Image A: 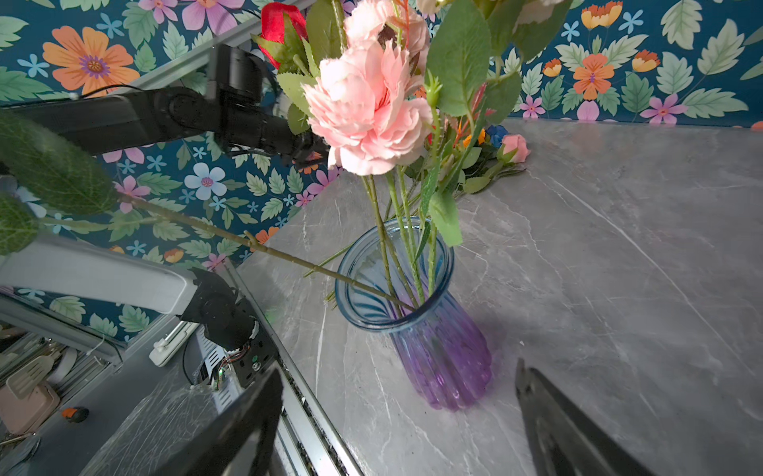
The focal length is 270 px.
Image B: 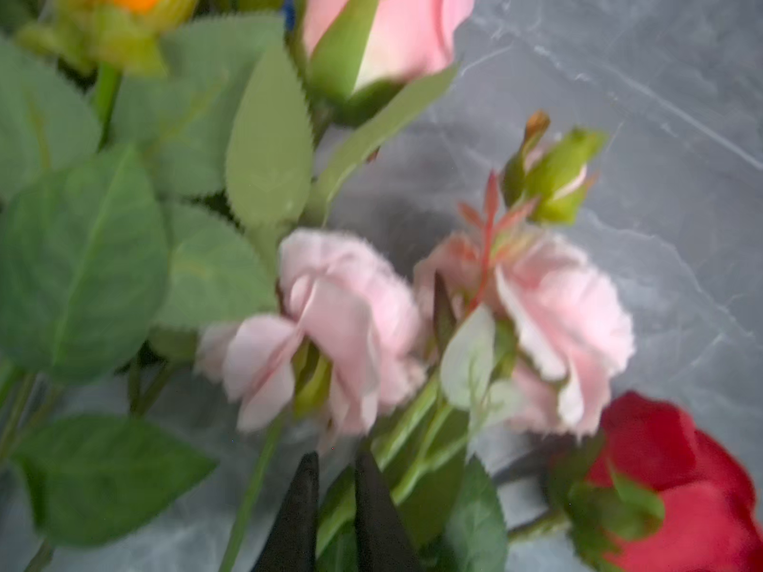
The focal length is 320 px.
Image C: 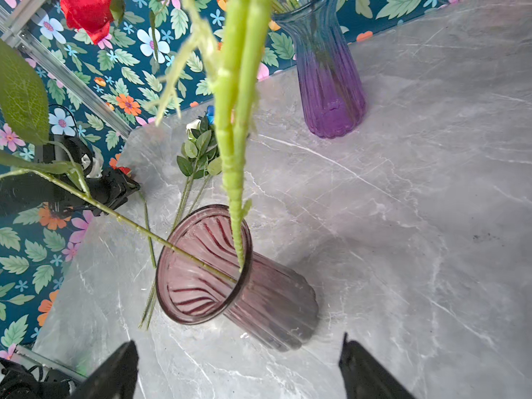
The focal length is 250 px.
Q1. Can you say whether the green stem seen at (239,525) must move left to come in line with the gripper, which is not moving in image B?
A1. no

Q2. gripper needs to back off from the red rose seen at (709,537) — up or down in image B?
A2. up

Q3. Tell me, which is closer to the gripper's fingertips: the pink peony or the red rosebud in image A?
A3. the pink peony

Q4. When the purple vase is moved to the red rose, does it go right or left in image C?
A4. left

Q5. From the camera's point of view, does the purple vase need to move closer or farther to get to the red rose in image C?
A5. closer

